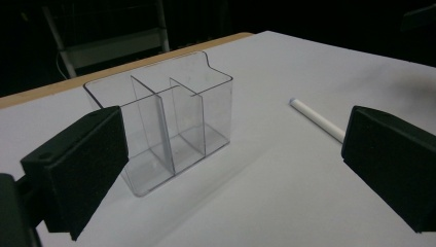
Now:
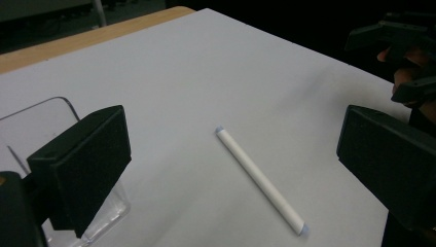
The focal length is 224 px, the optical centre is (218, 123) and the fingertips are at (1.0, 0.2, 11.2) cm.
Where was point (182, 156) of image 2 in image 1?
[264, 116]
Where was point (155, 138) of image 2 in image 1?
[242, 105]
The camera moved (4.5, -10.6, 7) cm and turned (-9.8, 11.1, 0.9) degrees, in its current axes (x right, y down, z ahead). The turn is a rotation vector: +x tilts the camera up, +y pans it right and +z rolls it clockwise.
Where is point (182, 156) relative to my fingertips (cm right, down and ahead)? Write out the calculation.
Match in image 1: (264, 116)
Lens distortion: small
Corrected for the turn = (264, 116) rotated by (9.8, -11.1, -0.9) degrees = (220, 77)
Disparity in y = 77 − 156 = -79 px
Pixels from centre = 77 − 123 = -46 px
Depth = (focal length × move down − pixels from centre × move ahead) ÷ disparity = (224 × (-10.6) − (-46) × 7) ÷ (-79) = (-2374.4 − (-322)) ÷ (-79) = -2052.4 ÷ (-79) = 26.0 cm
Right of the camera = (x − centre x) × depth ÷ focal length = (182 − 218) × 26.0 ÷ 224 = -4.2 cm
Down from the camera = (y − centre y) × depth ÷ focal length = (156 − 123) × 26.0 ÷ 224 = 3.8 cm
From the fingertips = (right, down, depth) − fingertips = (-4.2, 3.8, 26.0) − (1.0, 0.2, 11.2) = (-5.2, 3.6, 14.8) cm
Is that point where the fingertips would close? no
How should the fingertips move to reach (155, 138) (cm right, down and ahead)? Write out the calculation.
Match in image 1: (242, 105)
Lens distortion: small
Corrected for the turn = (242, 105) rotated by (9.8, -11.1, -0.9) degrees = (198, 65)
Disparity in y = 65 − 138 = -73 px
Pixels from centre = 65 − 123 = -58 px
Depth = (focal length × move down − pixels from centre × move ahead) ÷ disparity = (224 × (-10.6) − (-58) × 7) ÷ (-73) = (-2374.4 − (-406)) ÷ (-73) = -1968.4 ÷ (-73) = 27.0 cm
Right of the camera = (x − centre x) × depth ÷ focal length = (155 − 218) × 27.0 ÷ 224 = -7.6 cm
Down from the camera = (y − centre y) × depth ÷ focal length = (138 − 123) × 27.0 ÷ 224 = 1.8 cm
From the fingertips = (right, down, depth) − fingertips = (-7.6, 1.8, 27.0) − (1.0, 0.2, 11.2) = (-8.6, 1.6, 15.8) cm
Is that point where the fingertips would close? no
